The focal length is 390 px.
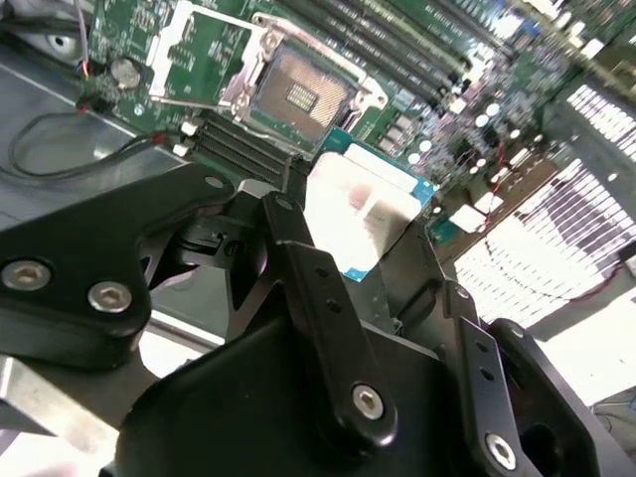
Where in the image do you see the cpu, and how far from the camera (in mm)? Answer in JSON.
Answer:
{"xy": [363, 213], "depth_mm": 147}

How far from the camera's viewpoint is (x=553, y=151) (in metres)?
0.257

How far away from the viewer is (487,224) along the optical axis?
289 mm

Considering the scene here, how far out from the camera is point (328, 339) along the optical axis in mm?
71

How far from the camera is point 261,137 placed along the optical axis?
294 millimetres

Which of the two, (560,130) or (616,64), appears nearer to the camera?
(616,64)

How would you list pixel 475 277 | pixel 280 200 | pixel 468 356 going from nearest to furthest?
pixel 468 356 < pixel 280 200 < pixel 475 277

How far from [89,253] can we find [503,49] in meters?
0.261

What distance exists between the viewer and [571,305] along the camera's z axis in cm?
19.1

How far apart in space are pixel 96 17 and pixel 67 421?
28.0 cm

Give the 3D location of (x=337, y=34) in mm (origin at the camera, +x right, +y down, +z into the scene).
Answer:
(13, -127, 245)

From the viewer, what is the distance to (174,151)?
0.290 metres

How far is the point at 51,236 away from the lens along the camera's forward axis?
0.229ft

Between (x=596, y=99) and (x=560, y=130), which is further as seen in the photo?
(x=560, y=130)

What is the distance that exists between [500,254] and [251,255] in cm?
32.3

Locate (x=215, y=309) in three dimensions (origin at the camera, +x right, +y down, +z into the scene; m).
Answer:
(-0.059, 0.042, 0.228)

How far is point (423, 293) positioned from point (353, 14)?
0.189 m

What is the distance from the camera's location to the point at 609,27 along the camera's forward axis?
0.754ft
